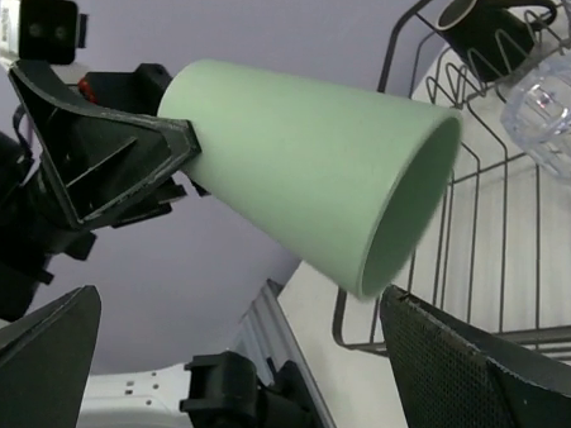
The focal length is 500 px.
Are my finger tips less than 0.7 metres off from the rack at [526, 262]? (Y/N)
Y
